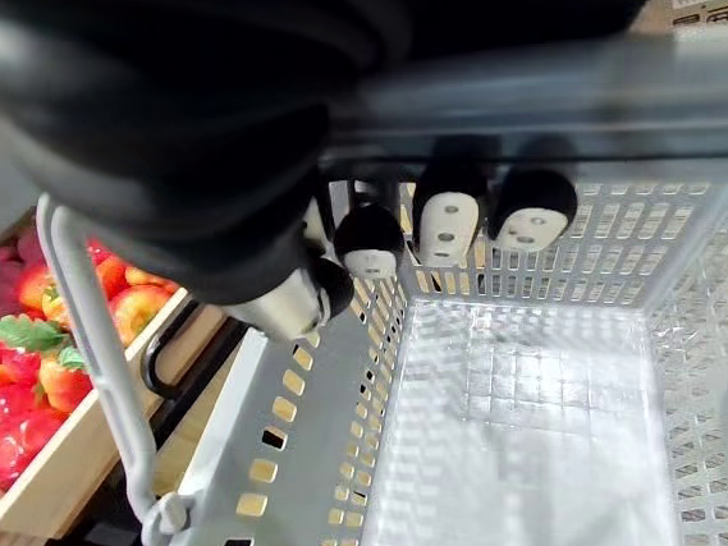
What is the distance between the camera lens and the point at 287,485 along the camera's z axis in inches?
7.27

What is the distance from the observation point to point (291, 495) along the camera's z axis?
0.189 metres

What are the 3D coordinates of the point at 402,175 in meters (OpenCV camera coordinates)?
(0.009, -0.022, 0.089)

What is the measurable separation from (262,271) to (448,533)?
29.2 centimetres

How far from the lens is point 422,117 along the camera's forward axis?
73 mm

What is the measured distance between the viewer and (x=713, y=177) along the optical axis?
0.074 meters

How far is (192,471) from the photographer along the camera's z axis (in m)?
0.142

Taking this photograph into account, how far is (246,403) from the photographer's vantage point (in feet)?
0.519

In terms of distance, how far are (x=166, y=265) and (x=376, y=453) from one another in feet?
0.964

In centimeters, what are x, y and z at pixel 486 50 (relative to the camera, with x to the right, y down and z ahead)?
(2.1, -3.8, 6.7)

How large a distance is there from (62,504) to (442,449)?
36.2 cm

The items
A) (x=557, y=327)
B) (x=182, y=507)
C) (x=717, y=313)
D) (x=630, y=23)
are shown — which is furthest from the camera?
(x=557, y=327)

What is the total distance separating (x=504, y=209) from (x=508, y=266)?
0.856ft

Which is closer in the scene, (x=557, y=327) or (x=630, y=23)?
(x=630, y=23)

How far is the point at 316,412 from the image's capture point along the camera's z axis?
0.695 ft

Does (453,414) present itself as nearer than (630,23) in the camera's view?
No

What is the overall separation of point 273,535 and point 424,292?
0.823 feet

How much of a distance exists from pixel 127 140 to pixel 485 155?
0.061 metres

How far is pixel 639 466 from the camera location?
0.272 metres

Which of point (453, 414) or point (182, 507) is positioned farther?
point (453, 414)

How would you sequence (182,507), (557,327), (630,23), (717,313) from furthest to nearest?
(557,327), (717,313), (182,507), (630,23)

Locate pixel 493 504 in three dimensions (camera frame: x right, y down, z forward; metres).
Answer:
(0.096, 0.171, 0.281)

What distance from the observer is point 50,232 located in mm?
89
